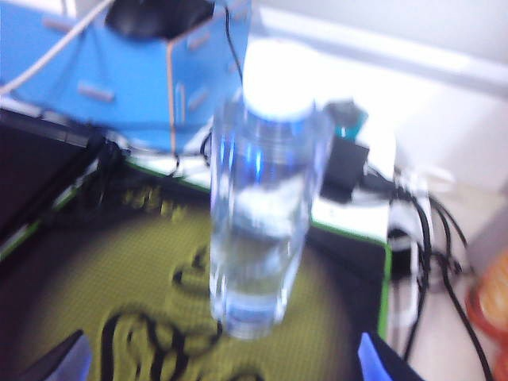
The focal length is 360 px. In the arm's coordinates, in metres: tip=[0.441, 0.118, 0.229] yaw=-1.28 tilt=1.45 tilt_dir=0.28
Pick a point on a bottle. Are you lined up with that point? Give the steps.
Bottle: pixel (263, 198)
Going straight down, the gripper lands: below the picture
Gap right in the picture: about 0.011 m
Gap up in the picture: about 0.076 m
Picture right, in the arm's axes = (cos(yaw), sin(yaw)) = (cos(-1.28), sin(-1.28)) = (0.287, -0.958)
Picture up, in the arm's axes = (-sin(yaw), cos(yaw)) = (0.958, 0.287)
Move = gap right * picture right + gap up * picture up = 0.011 * (0.287, -0.958) + 0.076 * (0.958, 0.287) = (0.076, 0.011) m
Target = tip + move = (0.441, 0.118) + (0.076, 0.011) = (0.517, 0.129) m
Length of the move = sqrt(0.076^2 + 0.011^2) = 0.077 m
Lined up (within 0.02 m)? 0.077 >= 0.02, so no
